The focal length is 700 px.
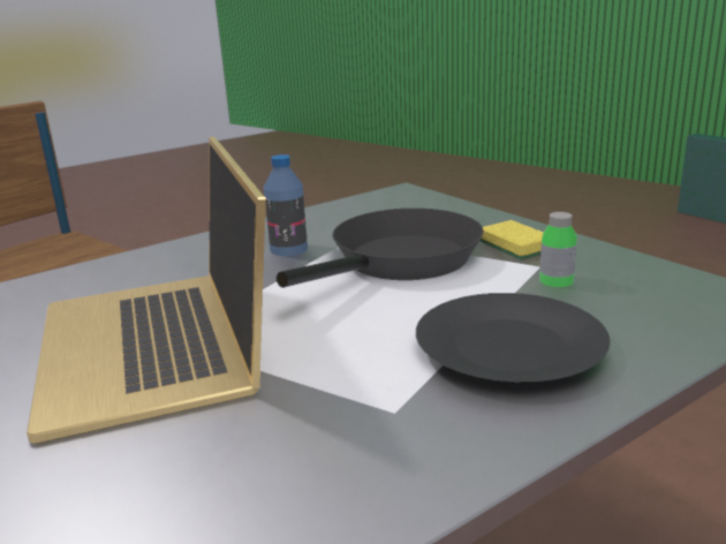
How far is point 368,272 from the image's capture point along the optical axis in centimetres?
105.2

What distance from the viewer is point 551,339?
2.754ft

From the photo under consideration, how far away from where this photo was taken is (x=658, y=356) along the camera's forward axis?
799mm

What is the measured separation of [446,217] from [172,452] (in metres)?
0.664

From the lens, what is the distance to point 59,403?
0.744 metres

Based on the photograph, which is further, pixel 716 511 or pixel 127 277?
pixel 716 511

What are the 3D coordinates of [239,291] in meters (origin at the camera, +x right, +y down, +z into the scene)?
(-0.144, 0.022, 0.809)

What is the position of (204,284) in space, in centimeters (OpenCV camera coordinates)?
(-23.4, 1.8, 103.0)

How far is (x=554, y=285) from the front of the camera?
0.990 m

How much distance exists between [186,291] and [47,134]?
4.102 ft

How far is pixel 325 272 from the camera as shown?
94.4 centimetres

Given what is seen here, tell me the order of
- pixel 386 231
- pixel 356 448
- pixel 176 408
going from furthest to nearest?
pixel 386 231 → pixel 176 408 → pixel 356 448

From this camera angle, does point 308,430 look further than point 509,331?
No

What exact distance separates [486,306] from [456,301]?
0.039 metres

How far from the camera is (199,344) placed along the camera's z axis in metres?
0.853

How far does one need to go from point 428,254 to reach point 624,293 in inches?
12.09

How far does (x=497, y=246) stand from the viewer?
113.5 centimetres
